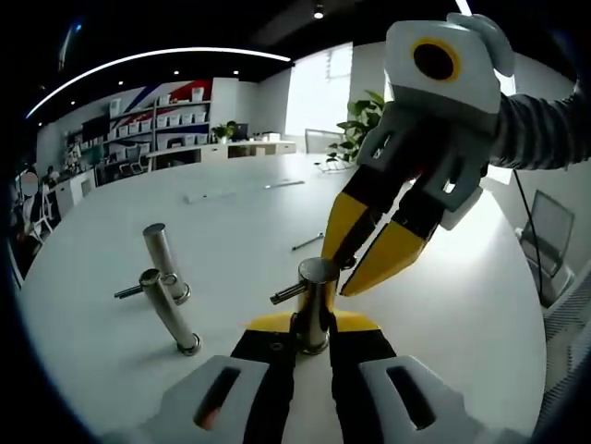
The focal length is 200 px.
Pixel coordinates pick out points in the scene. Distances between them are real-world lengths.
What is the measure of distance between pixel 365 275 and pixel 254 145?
12.266 ft

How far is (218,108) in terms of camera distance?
4.094 metres

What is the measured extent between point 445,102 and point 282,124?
481.0cm

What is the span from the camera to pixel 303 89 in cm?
342.7

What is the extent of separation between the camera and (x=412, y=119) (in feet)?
0.340

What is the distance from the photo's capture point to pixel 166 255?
0.379 feet

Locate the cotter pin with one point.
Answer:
(288,296)

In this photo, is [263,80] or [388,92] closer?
[388,92]

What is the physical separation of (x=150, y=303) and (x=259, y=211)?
22.4 cm

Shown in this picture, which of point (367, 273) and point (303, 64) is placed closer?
point (367, 273)

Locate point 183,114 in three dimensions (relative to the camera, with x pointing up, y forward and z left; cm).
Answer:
(278.8, 355.0, 311.5)

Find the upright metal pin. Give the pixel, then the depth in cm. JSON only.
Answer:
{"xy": [316, 310], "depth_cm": 9.4}

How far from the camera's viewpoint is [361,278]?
0.307 feet

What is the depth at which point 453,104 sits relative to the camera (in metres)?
0.072

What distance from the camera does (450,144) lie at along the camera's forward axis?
3.44 inches

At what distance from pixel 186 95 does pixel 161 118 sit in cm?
98.5

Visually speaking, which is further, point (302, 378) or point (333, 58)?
point (333, 58)

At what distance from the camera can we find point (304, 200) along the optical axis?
0.380 m

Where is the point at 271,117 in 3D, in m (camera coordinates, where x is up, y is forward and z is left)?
(2.800, 4.415, 0.935)
